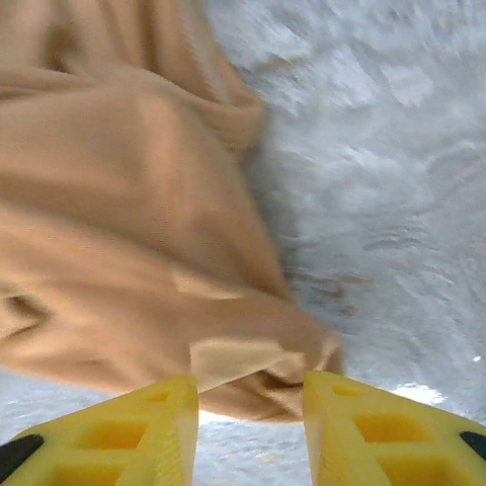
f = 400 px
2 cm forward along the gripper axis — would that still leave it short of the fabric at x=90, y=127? Yes
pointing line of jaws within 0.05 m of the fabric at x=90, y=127 No
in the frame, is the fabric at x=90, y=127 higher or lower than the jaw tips Higher
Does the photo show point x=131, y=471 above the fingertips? No
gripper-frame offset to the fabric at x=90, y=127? Left by 4.2 cm / up by 5.5 cm / forward by 3.7 cm
